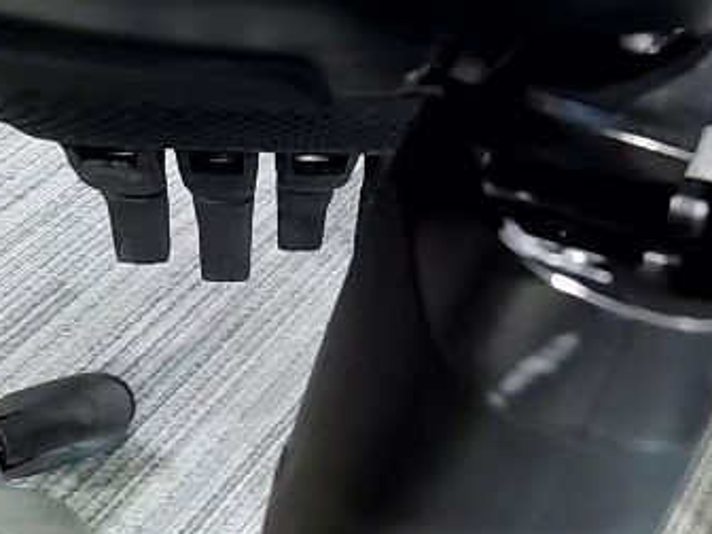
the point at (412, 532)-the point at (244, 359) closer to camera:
The point at (412, 532).
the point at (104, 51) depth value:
6.5 cm.
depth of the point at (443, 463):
7.1 cm.
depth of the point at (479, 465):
7.0 cm.
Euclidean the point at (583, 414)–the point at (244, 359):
61.0 cm.
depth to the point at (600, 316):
6.6 cm.
